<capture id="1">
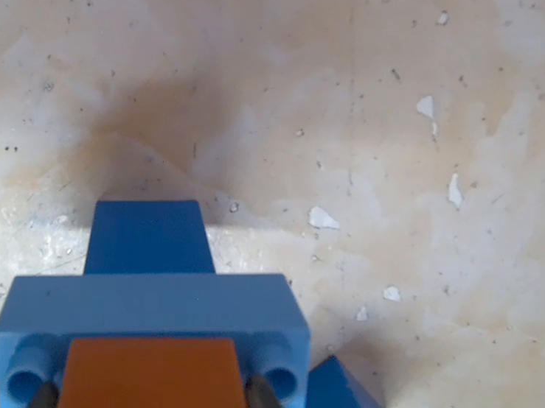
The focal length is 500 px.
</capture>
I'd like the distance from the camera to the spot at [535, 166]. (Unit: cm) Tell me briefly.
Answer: Its depth is about 17.6 centimetres.
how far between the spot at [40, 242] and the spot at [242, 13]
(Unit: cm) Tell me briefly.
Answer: roughly 9.0 centimetres
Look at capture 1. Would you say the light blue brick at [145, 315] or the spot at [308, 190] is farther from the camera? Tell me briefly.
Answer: The spot at [308, 190] is the farther one.
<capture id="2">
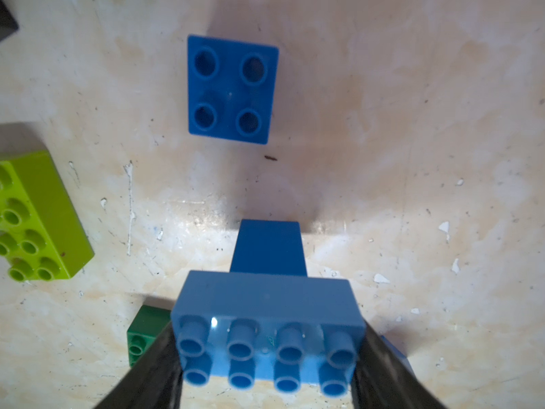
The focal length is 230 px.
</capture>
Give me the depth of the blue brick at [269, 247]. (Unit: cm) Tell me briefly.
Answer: 10.7 centimetres or so.
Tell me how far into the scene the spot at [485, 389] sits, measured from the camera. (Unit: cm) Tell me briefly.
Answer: It's about 18.6 centimetres away.
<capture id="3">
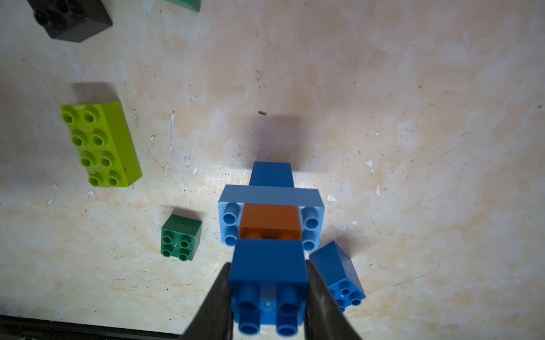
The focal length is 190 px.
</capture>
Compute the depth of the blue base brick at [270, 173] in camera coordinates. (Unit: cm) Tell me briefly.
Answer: The depth is 15.0 centimetres.
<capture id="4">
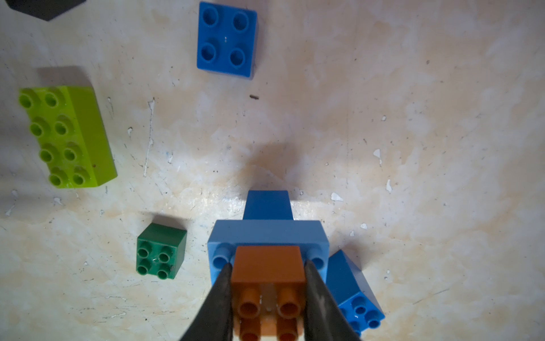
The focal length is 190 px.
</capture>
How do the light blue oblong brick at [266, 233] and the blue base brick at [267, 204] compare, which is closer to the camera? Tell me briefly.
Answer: The light blue oblong brick, I think.
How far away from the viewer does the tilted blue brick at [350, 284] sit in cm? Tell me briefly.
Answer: Close to 14.0 centimetres.
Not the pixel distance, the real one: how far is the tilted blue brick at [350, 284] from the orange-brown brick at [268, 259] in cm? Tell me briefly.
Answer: Around 9.1 centimetres.
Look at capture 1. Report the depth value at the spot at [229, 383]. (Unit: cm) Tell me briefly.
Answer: It's 9.1 centimetres away.
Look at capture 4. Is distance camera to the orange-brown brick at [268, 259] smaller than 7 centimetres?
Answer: no
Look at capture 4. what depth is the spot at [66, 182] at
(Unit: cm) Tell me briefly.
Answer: 13.3 centimetres.
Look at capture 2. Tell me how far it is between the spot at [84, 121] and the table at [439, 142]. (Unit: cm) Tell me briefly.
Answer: It comes to 16.7 centimetres.
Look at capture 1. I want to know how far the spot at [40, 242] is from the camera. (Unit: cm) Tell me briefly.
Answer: Estimated at 14.7 centimetres.
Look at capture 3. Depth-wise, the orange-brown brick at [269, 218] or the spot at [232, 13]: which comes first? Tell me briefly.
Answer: That would be the orange-brown brick at [269, 218].
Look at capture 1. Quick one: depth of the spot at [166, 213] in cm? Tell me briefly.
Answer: Roughly 14.5 centimetres from the viewpoint.
